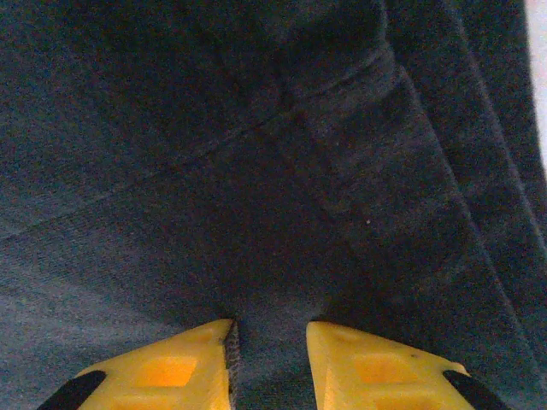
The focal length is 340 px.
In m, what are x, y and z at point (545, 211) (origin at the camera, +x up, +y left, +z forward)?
(-0.001, -0.059, 0.072)

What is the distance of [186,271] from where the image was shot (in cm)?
8.5

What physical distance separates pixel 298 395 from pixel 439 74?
9.9 cm

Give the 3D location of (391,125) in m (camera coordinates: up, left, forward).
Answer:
(0.016, -0.023, 0.065)

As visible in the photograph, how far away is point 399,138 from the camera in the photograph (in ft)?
0.22

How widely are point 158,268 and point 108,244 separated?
0.044ft

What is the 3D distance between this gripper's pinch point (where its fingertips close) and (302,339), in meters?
0.008

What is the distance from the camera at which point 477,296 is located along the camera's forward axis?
83mm

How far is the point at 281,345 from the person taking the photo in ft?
0.32

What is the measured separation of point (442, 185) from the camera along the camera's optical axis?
0.232ft

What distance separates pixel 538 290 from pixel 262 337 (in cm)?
7.1

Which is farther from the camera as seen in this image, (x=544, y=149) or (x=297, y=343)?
(x=297, y=343)

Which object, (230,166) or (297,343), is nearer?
(230,166)

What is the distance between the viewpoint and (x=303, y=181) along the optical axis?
71 millimetres

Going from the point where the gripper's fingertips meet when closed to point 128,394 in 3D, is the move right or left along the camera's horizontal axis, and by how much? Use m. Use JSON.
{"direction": "left", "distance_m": 0.026}

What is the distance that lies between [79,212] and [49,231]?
1.1 cm

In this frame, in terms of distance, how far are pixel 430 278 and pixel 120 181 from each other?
7.6 centimetres

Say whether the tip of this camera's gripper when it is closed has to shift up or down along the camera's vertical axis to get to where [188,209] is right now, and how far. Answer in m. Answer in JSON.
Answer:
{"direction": "up", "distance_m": 0.035}

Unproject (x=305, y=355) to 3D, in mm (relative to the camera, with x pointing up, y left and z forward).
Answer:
(-43, -9, 98)

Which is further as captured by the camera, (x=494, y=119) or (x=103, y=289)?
(x=103, y=289)

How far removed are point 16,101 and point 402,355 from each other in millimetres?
95

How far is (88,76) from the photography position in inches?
2.53

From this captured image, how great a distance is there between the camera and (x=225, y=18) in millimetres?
58

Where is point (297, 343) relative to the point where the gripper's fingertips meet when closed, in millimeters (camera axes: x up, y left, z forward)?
(-3, -6, 2)

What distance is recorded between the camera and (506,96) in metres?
0.06
